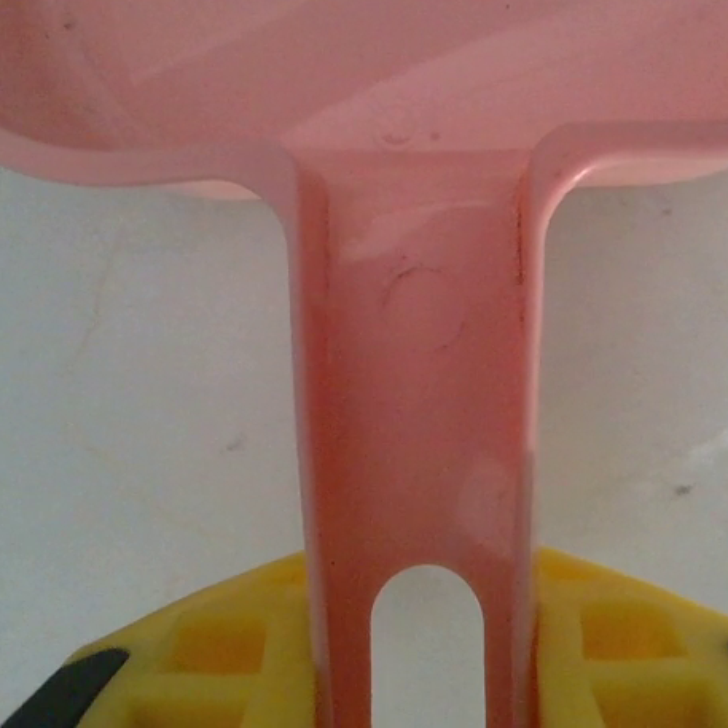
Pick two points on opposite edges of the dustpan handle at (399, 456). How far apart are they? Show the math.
Physical span ≈ 2.5 cm
Edge pixels: (301, 456), (531, 456)
Apparent span = 531 - 301 = 230 px
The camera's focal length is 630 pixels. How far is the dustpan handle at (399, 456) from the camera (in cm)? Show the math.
Distance = focal length · physical span / apparent span = 630 · 2.5 / 230 = 6.8 cm
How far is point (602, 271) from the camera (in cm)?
10.7
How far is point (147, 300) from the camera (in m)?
0.12
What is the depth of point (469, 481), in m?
0.07
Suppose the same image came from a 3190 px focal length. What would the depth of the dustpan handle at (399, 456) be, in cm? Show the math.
Distance = focal length · physical span / apparent span = 3190 · 2.5 / 230 = 34.7 cm
